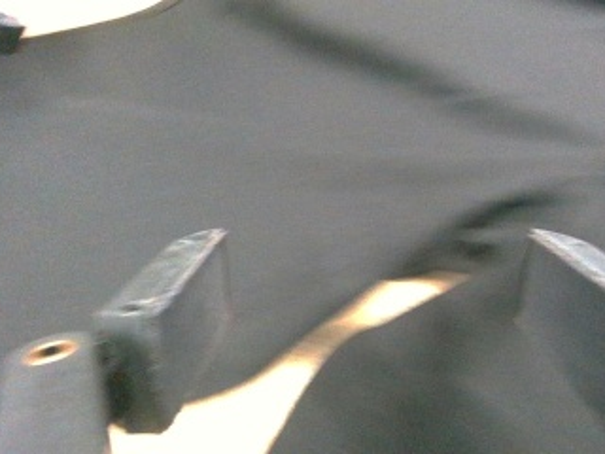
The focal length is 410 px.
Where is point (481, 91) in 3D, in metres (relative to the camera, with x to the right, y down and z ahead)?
(0.099, -0.075, 0.218)

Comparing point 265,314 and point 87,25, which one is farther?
point 87,25

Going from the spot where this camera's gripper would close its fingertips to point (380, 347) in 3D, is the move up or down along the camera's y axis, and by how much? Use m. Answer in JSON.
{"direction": "down", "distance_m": 0.037}

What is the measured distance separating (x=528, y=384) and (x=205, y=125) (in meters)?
0.188

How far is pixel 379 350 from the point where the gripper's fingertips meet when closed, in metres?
0.052

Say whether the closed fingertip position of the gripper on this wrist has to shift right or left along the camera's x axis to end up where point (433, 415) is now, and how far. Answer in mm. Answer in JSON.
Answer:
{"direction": "right", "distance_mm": 25}

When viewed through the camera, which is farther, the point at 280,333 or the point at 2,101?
the point at 2,101

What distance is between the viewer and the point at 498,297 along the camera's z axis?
153 mm

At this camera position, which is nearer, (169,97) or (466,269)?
(466,269)

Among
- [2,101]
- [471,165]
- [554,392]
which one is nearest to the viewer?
[554,392]

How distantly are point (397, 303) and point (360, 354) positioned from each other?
25 mm

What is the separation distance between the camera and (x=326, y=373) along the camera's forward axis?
0.143 m

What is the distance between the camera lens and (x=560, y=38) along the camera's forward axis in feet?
0.800

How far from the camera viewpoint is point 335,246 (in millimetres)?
171

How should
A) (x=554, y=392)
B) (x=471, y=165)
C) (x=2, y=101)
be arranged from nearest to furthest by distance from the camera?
1. (x=554, y=392)
2. (x=471, y=165)
3. (x=2, y=101)

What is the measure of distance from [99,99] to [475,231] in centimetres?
21.2

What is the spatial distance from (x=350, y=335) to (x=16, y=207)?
16.3 centimetres

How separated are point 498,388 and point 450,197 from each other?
8.4 cm

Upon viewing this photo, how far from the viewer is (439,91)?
222mm

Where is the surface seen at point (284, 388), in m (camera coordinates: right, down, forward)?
(-0.006, 0.055, 0.142)

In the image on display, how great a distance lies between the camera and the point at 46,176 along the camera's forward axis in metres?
0.208

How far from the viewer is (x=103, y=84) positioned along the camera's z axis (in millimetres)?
246

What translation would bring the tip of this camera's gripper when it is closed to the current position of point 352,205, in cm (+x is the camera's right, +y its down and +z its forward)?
(0.4, -1.6, 7.2)

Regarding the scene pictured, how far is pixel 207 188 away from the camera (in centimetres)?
19.5

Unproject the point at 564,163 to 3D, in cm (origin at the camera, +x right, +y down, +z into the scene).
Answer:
(12.7, -3.1, 18.8)

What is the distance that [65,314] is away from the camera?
16.6cm

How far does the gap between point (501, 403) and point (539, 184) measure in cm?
10.4
